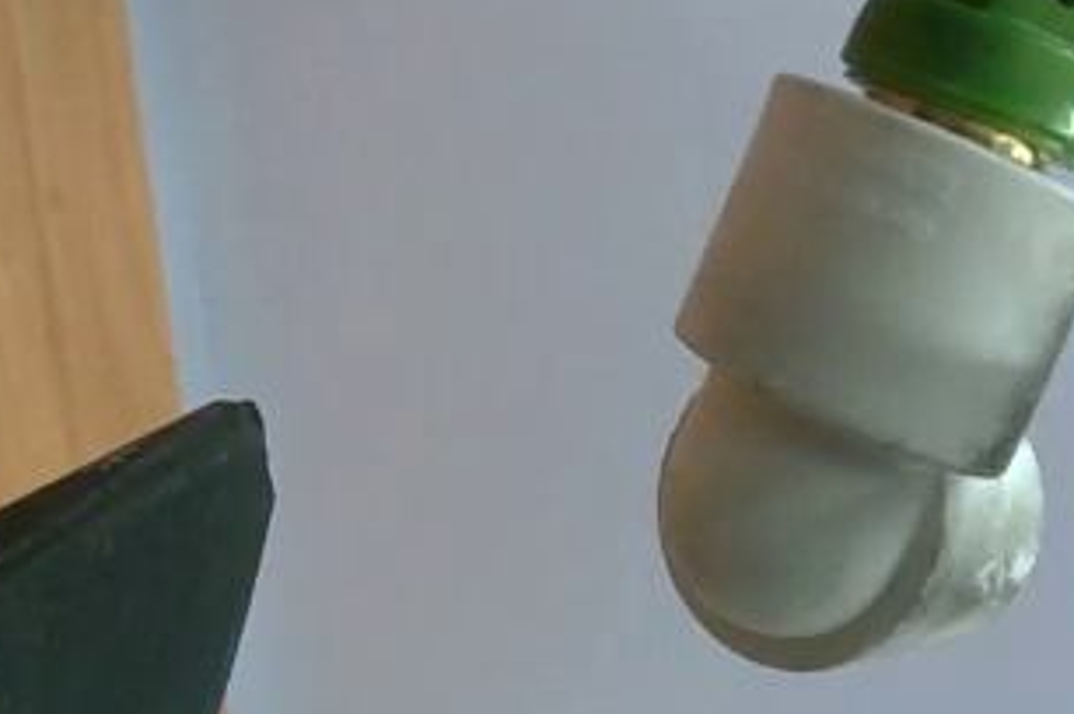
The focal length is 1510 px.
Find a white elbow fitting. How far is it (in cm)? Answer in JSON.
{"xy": [897, 260], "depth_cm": 13.6}
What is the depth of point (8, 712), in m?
0.097
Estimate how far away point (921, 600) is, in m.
0.145
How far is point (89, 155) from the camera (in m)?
0.618
